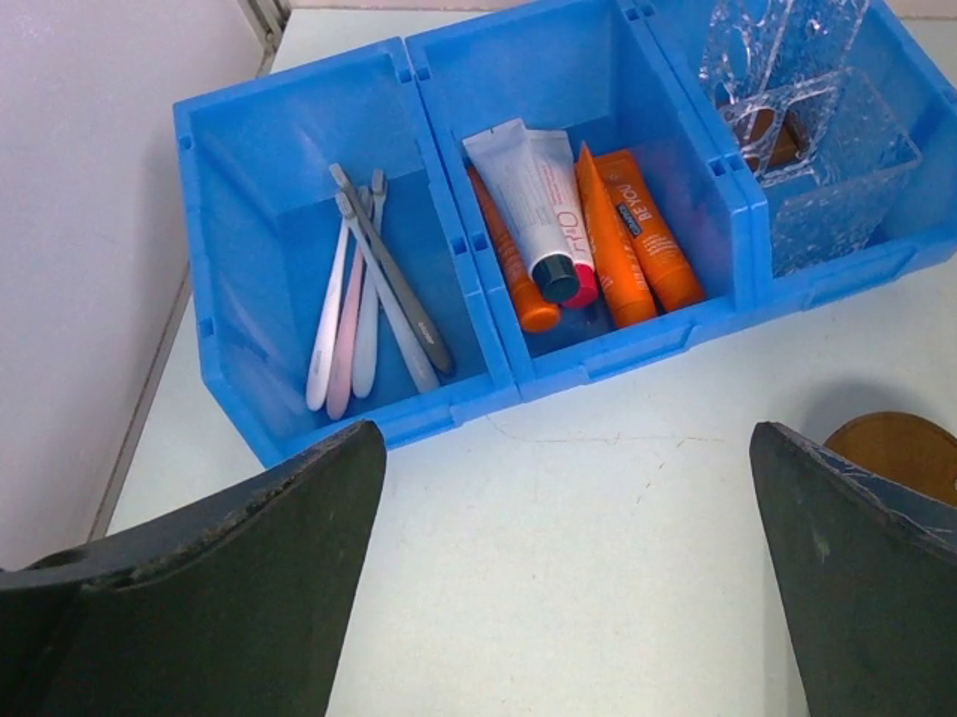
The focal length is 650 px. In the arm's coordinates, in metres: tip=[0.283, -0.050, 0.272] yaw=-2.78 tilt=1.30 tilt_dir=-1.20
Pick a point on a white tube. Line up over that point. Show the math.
White tube: pixel (498, 148)
Going straight down, the gripper lands at: (591, 574)
Error right in the image ≈ -0.062 m
Error up in the image ≈ 0.297 m
Image right, in the arm's axes = (cos(yaw), sin(yaw)) = (cos(-2.78), sin(-2.78)) = (-0.935, -0.354)
Image up, in the arm's axes = (-sin(yaw), cos(yaw)) = (0.354, -0.935)
Move = error right × image right + error up × image up = -0.062 × (-0.935, -0.354) + 0.297 × (0.354, -0.935) = (0.163, -0.256) m
New position = tip + move = (0.283, -0.050) + (0.163, -0.256) = (0.446, -0.306) m
Length of the move = √(0.163² + (-0.256)²) = 0.303 m
Lined up already (within 0.02 m)? 0.303 ≥ 0.02, so no
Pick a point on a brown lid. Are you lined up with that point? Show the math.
Brown lid: pixel (894, 444)
Going straight down, the gripper lands at: (591, 574)
Error right in the image ≈ 0.185 m
Error up in the image ≈ 0.069 m
Image right, in the arm's axes = (cos(yaw), sin(yaw)) = (cos(-2.78), sin(-2.78)) = (-0.935, -0.354)
Image up, in the arm's axes = (-sin(yaw), cos(yaw)) = (0.354, -0.935)
Move = error right × image right + error up × image up = 0.185 × (-0.935, -0.354) + 0.069 × (0.354, -0.935) = (-0.149, -0.130) m
New position = tip + move = (0.283, -0.050) + (-0.149, -0.130) = (0.134, -0.180) m
Length of the move = √((-0.149)² + (-0.130)²) = 0.198 m
Lined up (within 0.02 m)? 0.198 ≥ 0.02, so no
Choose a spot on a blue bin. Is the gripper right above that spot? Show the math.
Blue bin: pixel (326, 112)
Going straight down, the gripper lands at: (591, 574)
Error right in the image ≈ -0.175 m
Error up in the image ≈ 0.295 m
Image right, in the arm's axes = (cos(yaw), sin(yaw)) = (cos(-2.78), sin(-2.78)) = (-0.935, -0.354)
Image up, in the arm's axes = (-sin(yaw), cos(yaw)) = (0.354, -0.935)
Move = error right × image right + error up × image up = -0.175 × (-0.935, -0.354) + 0.295 × (0.354, -0.935) = (0.268, -0.214) m
New position = tip + move = (0.283, -0.050) + (0.268, -0.214) = (0.551, -0.264) m
Length of the move = √(0.268² + (-0.214)²) = 0.343 m
Lined up (within 0.02 m)? 0.343 ≥ 0.02, so no
